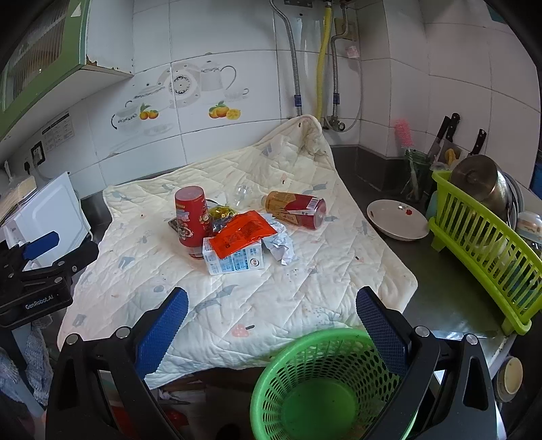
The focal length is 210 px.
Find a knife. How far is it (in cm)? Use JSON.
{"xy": [435, 147], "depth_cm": 55.9}
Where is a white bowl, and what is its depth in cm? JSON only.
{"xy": [401, 222], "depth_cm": 49.2}
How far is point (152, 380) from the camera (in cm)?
27.1
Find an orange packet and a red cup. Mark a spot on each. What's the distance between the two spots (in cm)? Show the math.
Orange packet: at (249, 226), depth ≈ 37.3 cm
Red cup: at (192, 214), depth ≈ 36.0 cm
Offset across the image ≈ 10.5 cm
Depth offset = 37.3 - 36.0 = 1.3 cm
Distance = √(offset across the image² + depth offset²) = √(10.5² + 1.3²) = 10.6 cm
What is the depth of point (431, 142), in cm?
57.4
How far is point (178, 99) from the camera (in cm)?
49.8
